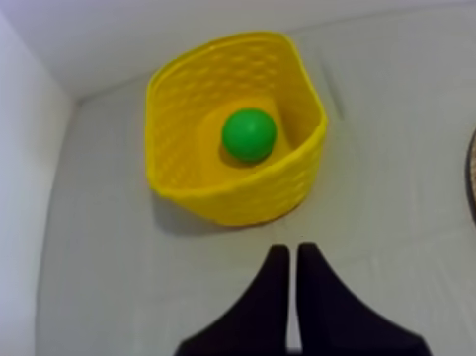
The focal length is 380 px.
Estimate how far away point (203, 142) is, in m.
0.520
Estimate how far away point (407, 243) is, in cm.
40.6
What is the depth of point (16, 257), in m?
0.443
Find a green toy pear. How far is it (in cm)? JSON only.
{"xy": [249, 135], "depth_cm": 44.9}
